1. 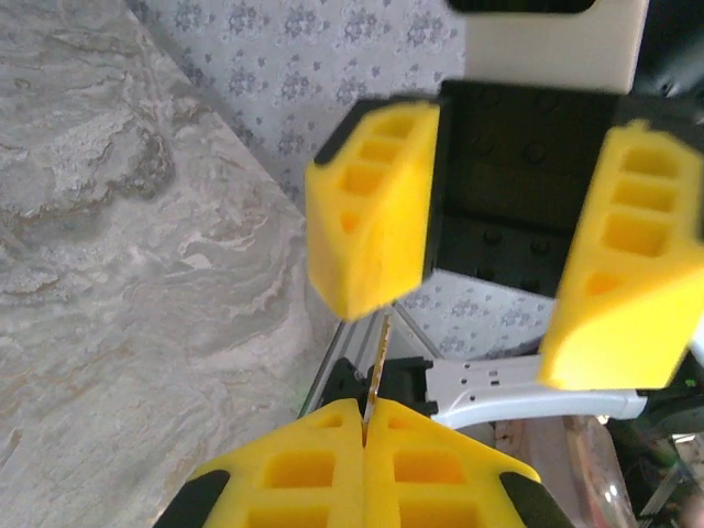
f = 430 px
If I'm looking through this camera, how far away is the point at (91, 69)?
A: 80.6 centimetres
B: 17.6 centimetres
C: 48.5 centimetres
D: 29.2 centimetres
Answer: C
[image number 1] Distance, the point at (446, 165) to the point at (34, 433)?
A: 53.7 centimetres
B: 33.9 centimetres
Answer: B
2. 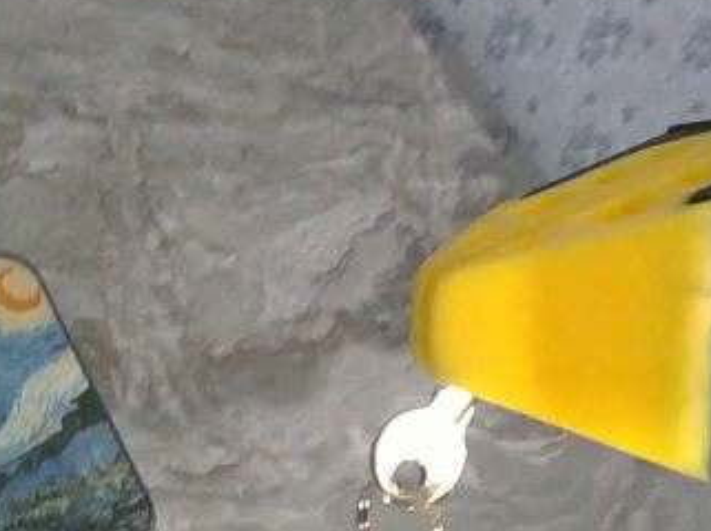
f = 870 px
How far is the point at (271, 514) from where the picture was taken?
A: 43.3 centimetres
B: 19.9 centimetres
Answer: A
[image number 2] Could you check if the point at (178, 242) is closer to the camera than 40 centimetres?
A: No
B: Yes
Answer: A
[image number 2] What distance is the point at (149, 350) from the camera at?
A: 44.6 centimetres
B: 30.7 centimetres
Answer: A
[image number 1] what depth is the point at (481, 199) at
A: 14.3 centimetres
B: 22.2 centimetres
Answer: A
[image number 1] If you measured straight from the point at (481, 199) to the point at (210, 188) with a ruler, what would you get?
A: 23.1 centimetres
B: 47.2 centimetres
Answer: B
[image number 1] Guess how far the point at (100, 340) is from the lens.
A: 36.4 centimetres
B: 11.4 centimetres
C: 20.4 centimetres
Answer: A
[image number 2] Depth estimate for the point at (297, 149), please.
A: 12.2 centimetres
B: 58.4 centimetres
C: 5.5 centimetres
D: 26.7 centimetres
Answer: B
